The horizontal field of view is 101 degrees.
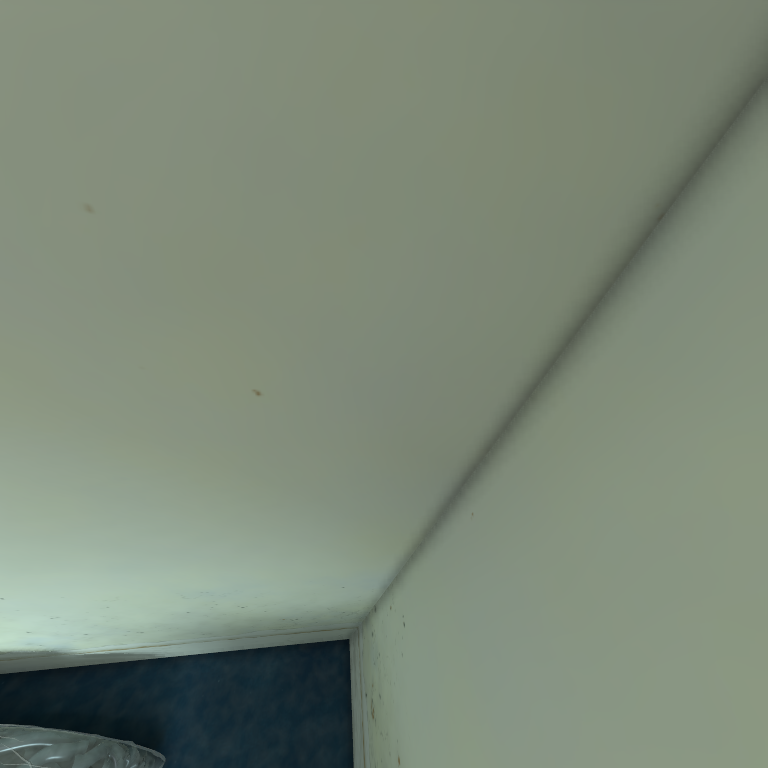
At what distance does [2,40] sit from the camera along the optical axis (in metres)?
0.162

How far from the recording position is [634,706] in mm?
247

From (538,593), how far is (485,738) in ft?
0.772

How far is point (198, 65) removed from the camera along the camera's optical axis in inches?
6.93

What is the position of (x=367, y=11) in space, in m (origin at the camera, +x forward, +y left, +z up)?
(0.171, 0.009, 0.202)

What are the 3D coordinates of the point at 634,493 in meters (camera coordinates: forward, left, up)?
(0.264, -0.210, -0.092)

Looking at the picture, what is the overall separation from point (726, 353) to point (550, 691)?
0.356 metres

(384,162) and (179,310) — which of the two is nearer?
(384,162)

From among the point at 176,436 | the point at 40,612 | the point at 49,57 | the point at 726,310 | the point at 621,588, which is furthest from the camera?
the point at 40,612

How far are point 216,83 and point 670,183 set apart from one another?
1.082ft

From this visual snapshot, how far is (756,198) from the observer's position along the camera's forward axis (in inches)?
8.27

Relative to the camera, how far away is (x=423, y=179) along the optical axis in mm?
226

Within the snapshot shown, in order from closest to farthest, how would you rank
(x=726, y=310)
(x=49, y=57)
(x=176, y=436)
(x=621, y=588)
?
(x=49, y=57), (x=726, y=310), (x=621, y=588), (x=176, y=436)

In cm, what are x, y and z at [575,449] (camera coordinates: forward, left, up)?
(32.4, -19.7, -6.7)

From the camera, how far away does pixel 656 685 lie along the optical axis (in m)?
0.234

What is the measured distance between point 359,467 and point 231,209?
34.2cm

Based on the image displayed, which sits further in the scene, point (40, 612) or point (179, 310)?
point (40, 612)

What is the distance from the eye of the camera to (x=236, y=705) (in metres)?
0.979

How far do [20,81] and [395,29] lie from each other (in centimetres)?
20.7

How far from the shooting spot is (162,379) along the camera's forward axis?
311mm

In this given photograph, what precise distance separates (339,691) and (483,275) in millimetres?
1394

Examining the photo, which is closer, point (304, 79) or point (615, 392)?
point (304, 79)

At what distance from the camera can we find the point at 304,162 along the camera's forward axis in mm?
211
